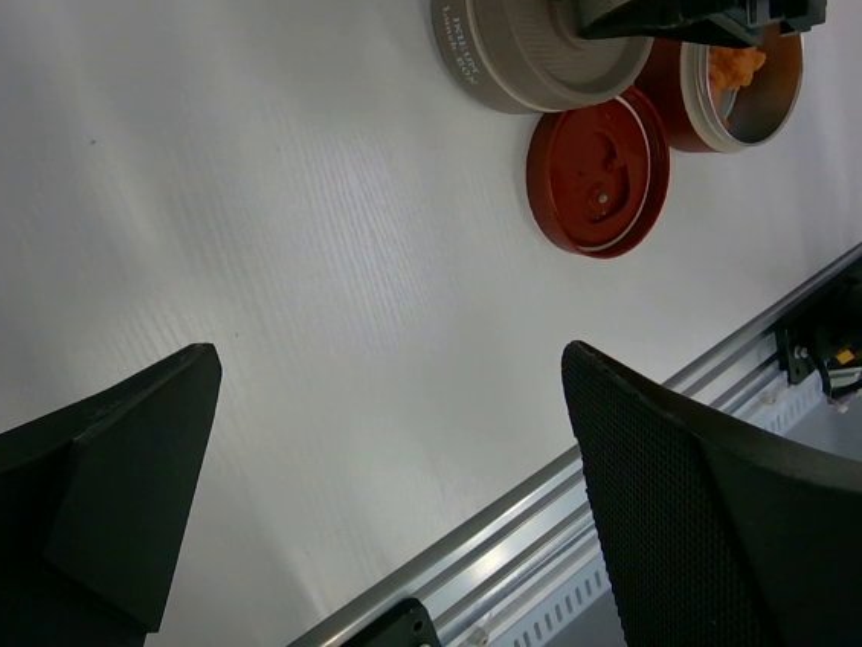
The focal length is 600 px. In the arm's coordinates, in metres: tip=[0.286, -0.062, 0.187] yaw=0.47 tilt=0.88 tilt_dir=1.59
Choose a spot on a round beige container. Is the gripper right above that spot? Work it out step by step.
Round beige container: pixel (511, 45)
Going straight down, the gripper lands at: (231, 287)
Error right in the picture: about 0.132 m
Error up in the picture: about 0.120 m
Picture right, in the arm's axes = (cos(yaw), sin(yaw)) = (cos(0.47), sin(0.47)) = (0.892, 0.453)
Picture up, in the arm's axes = (-sin(yaw), cos(yaw)) = (-0.453, 0.892)
Move = error right * picture right + error up * picture up = 0.132 * (0.892, 0.453) + 0.120 * (-0.453, 0.892) = (0.063, 0.167) m
Goal = tip + move = (0.286, -0.062) + (0.063, 0.167) = (0.349, 0.105) m
Distance to move = sqrt(0.063^2 + 0.167^2) = 0.178 m
Lined up (within 0.02 m)? 0.178 >= 0.02, so no
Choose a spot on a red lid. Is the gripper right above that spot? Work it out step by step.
Red lid: pixel (598, 167)
Going straight down, the gripper lands at: (231, 287)
Error right in the picture: about 0.252 m
Error up in the picture: about 0.067 m
Picture right, in the arm's axes = (cos(yaw), sin(yaw)) = (cos(0.47), sin(0.47)) = (0.892, 0.453)
Picture up, in the arm's axes = (-sin(yaw), cos(yaw)) = (-0.453, 0.892)
Move = error right * picture right + error up * picture up = 0.252 * (0.892, 0.453) + 0.067 * (-0.453, 0.892) = (0.194, 0.174) m
Goal = tip + move = (0.286, -0.062) + (0.194, 0.174) = (0.480, 0.112) m
Distance to move = sqrt(0.194^2 + 0.174^2) = 0.261 m
Lined up (within 0.02 m)? 0.261 >= 0.02, so no
